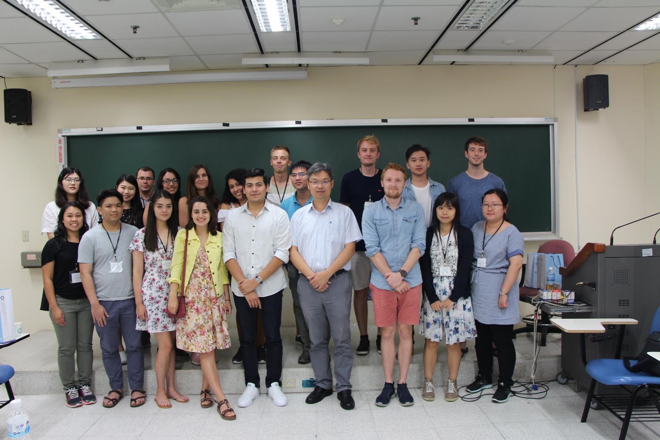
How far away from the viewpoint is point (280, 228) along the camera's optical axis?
2.94m

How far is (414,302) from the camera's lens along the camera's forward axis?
2.91 m

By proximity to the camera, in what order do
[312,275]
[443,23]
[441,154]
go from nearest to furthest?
[312,275], [443,23], [441,154]

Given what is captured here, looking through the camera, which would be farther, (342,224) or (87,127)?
(87,127)

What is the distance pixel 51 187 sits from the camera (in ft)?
14.6

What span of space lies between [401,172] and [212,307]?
1643mm

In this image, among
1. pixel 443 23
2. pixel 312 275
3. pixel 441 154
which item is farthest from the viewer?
pixel 441 154

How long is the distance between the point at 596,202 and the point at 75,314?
5111 mm

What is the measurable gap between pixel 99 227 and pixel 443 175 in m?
3.24

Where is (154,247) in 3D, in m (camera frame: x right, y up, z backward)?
(-1.25, -0.20, -2.93)

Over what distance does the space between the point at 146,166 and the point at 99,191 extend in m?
0.89

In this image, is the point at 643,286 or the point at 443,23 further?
the point at 443,23

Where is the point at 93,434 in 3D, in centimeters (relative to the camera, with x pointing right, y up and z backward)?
(-155, -140, -271)

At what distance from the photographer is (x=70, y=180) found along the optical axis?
10.8 feet

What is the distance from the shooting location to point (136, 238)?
2977mm

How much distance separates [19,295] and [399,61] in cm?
477

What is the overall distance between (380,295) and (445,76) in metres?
2.69

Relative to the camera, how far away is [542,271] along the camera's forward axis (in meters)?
3.59

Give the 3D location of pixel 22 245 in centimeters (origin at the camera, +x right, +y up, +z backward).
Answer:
(-332, -27, -447)

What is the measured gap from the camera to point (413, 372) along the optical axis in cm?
324

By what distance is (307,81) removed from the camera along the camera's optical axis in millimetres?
4371

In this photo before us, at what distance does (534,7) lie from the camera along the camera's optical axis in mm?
3186
